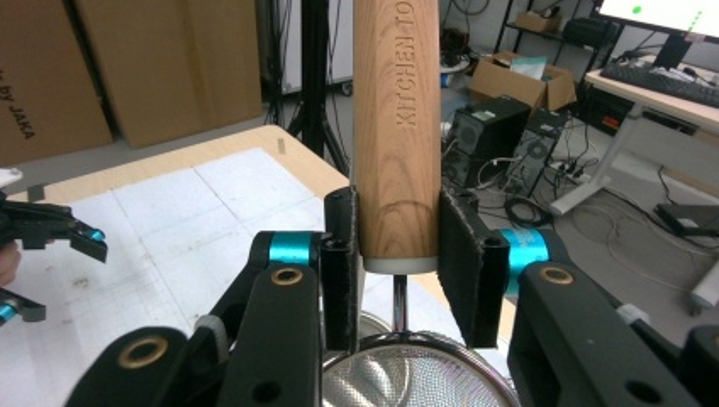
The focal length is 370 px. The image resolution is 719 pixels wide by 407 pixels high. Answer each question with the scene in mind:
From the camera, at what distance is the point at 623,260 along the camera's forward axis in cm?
146.0

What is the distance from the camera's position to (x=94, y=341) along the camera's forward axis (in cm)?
38.7

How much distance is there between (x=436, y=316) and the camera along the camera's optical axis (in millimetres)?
440

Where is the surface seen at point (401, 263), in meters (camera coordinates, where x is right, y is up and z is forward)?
(0.011, -0.016, 0.095)

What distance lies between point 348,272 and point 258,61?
2292 millimetres

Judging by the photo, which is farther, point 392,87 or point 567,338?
point 392,87

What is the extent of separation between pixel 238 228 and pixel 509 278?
0.51 metres

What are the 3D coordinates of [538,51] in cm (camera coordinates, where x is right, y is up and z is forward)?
(131.8, 111.2, 269.1)

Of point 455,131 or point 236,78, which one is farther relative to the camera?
point 236,78

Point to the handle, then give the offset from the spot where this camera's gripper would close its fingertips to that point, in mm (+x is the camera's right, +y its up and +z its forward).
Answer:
[395,128], offset (1, 26, -18)

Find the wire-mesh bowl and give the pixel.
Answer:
[416, 377]

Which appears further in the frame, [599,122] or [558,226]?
[599,122]

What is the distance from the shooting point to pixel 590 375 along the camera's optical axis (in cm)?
4.6

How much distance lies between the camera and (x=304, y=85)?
4.925ft

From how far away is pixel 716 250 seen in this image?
5.100 ft

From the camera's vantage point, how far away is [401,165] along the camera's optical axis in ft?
0.31

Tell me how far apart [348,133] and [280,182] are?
1556 mm

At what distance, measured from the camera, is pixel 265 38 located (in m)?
2.02

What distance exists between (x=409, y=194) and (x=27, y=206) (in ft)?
1.43
